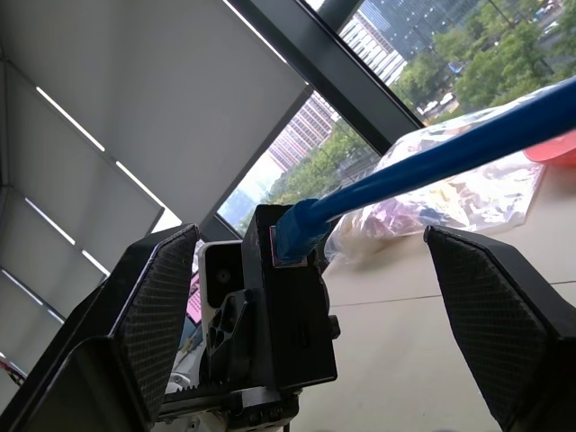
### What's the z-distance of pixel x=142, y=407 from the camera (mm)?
65 mm

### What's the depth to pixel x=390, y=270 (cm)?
52.6 cm

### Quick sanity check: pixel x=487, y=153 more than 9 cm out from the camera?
no

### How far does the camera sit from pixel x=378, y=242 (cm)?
52.9 cm

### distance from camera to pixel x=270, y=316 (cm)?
12.8 cm

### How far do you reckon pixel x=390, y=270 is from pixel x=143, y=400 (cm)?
49.8 cm

